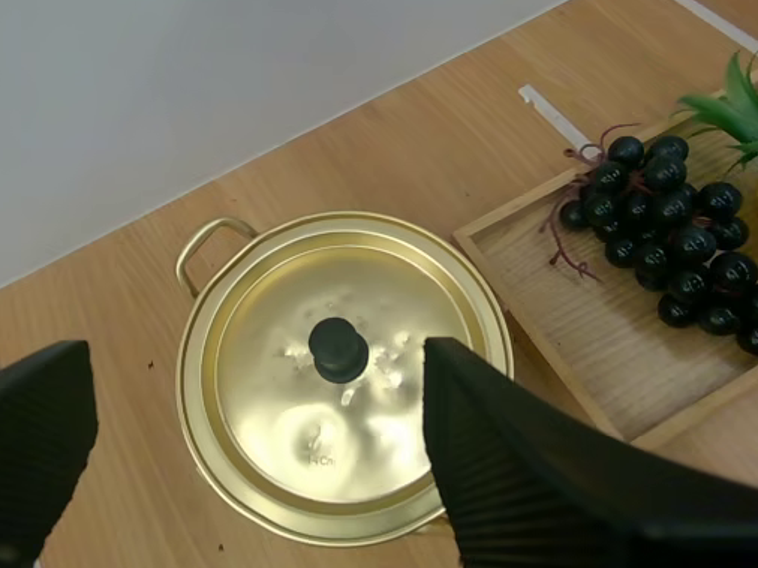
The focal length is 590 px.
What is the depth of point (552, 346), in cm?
33.2
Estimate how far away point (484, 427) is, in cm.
8.1
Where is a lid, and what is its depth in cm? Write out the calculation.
Pixel: (303, 355)
Edges: (260, 523), (409, 225)
Span in pixels = √((409 - 260)² + (523 - 225)²) = 333 px
True span ≈ 16.8 cm
Distance from the camera = focal length × true span / span in pixels = 590 × 16.8 / 333 = 29.8 cm
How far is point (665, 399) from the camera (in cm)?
32.1
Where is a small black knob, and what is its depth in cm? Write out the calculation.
Pixel: (340, 351)
Edges: (315, 364), (360, 334)
Span in pixels = √((360 - 315)² + (364 - 334)²) = 54 px
True span ≈ 2.5 cm
Distance from the camera = focal length × true span / span in pixels = 590 × 2.5 / 54 = 27.3 cm
